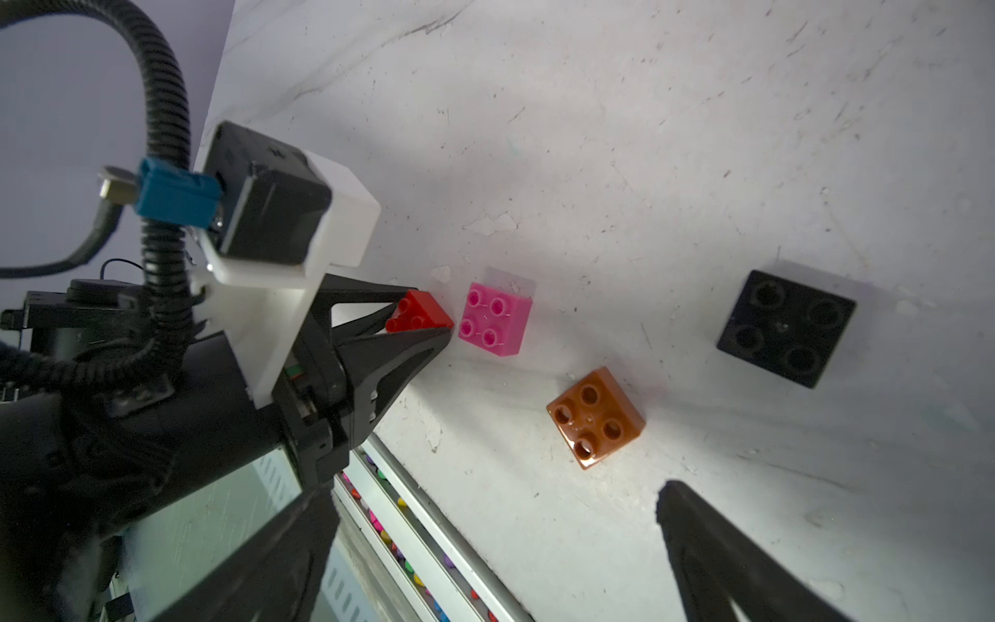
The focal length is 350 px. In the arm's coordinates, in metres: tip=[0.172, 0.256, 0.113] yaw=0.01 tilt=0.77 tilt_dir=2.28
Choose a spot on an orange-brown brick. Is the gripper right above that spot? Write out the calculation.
Orange-brown brick: at (595, 416)
Spot straight below the gripper: (581, 440)
Gap right in the picture ≈ 0.006 m
Gap up in the picture ≈ 0.010 m
Picture right, in the arm's axes = (cos(yaw), sin(yaw)) = (cos(0.01), sin(0.01)) = (1.000, 0.010)
Picture up, in the arm's axes = (-sin(yaw), cos(yaw)) = (-0.010, 1.000)
Move = gap right × picture right + gap up × picture up = 0.006 × (1.000, 0.010) + 0.010 × (-0.010, 1.000) = (0.006, 0.010) m
Target = tip + move = (0.172, 0.256) + (0.006, 0.010) = (0.178, 0.266) m
Distance to move = √(0.006² + 0.010²) = 0.012 m
Lined up (within 0.02 m)? 0.012 < 0.02, so yes
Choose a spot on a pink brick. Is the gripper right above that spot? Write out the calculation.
Pink brick: at (494, 319)
Spot straight below the gripper: (581, 440)
Gap right in the picture ≈ -0.047 m
Gap up in the picture ≈ 0.052 m
Picture right, in the arm's axes = (cos(yaw), sin(yaw)) = (cos(0.01), sin(0.01)) = (1.000, 0.010)
Picture up, in the arm's axes = (-sin(yaw), cos(yaw)) = (-0.010, 1.000)
Move = gap right × picture right + gap up × picture up = -0.047 × (1.000, 0.010) + 0.052 × (-0.010, 1.000) = (-0.048, 0.052) m
Target = tip + move = (0.172, 0.256) + (-0.048, 0.052) = (0.124, 0.308) m
Distance to move = √((-0.048)² + 0.052²) = 0.071 m
Lined up (within 0.02 m)? 0.071 ≥ 0.02, so no
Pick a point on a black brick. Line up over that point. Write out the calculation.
Black brick: at (784, 328)
Spot straight below the gripper: (581, 440)
Gap right in the picture ≈ 0.075 m
Gap up in the picture ≈ 0.046 m
Picture right, in the arm's axes = (cos(yaw), sin(yaw)) = (cos(0.01), sin(0.01)) = (1.000, 0.010)
Picture up, in the arm's axes = (-sin(yaw), cos(yaw)) = (-0.010, 1.000)
Move = gap right × picture right + gap up × picture up = 0.075 × (1.000, 0.010) + 0.046 × (-0.010, 1.000) = (0.075, 0.047) m
Target = tip + move = (0.172, 0.256) + (0.075, 0.047) = (0.247, 0.303) m
Distance to move = √(0.075² + 0.047²) = 0.089 m
Lined up before moving (within 0.02 m)? 0.089 ≥ 0.02, so no
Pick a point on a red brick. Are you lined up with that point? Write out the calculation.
Red brick: at (419, 314)
Spot straight below the gripper: (581, 440)
Gap right in the picture ≈ -0.100 m
Gap up in the picture ≈ 0.056 m
Picture right, in the arm's axes = (cos(yaw), sin(yaw)) = (cos(0.01), sin(0.01)) = (1.000, 0.010)
Picture up, in the arm's axes = (-sin(yaw), cos(yaw)) = (-0.010, 1.000)
Move = gap right × picture right + gap up × picture up = -0.100 × (1.000, 0.010) + 0.056 × (-0.010, 1.000) = (-0.101, 0.055) m
Target = tip + move = (0.172, 0.256) + (-0.101, 0.055) = (0.071, 0.311) m
Distance to move = √((-0.101)² + 0.055²) = 0.115 m
Lined up (within 0.02 m)? 0.115 ≥ 0.02, so no
